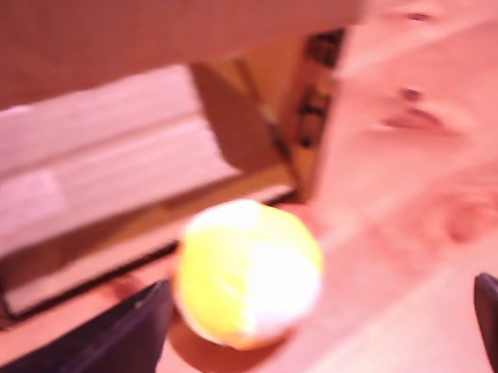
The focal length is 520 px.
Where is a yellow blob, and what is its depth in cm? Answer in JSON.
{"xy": [249, 276], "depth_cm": 18.0}
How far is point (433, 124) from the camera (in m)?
0.32
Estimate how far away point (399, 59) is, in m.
0.37
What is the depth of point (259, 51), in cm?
24.4
